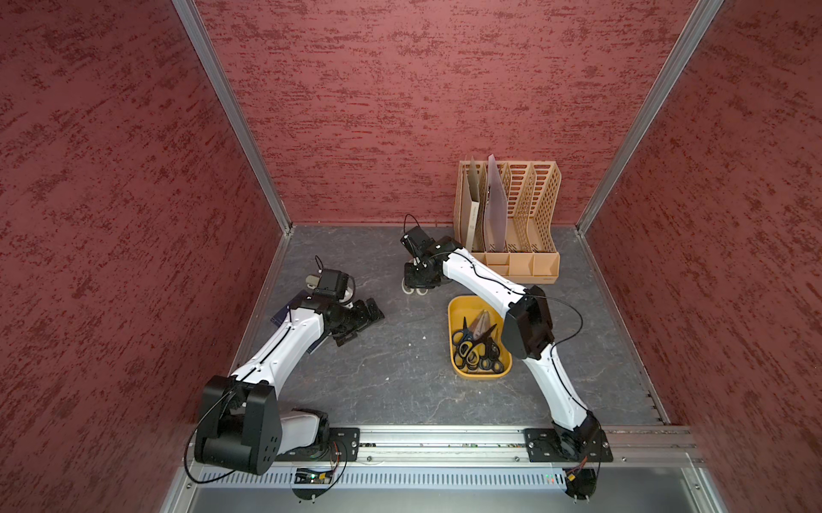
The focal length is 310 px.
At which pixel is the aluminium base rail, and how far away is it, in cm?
(395, 443), 77.2 cm
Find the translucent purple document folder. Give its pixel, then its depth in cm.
(496, 235), 119.0 cm
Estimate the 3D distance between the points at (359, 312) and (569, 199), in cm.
89.7
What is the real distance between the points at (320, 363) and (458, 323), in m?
0.422
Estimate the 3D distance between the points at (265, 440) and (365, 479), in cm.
40.9
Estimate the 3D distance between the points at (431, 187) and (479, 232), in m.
0.289
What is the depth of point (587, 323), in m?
0.979
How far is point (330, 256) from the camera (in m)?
1.135
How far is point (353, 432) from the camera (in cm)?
77.0
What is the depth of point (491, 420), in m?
0.797
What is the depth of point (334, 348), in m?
0.916
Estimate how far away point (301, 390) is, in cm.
84.4
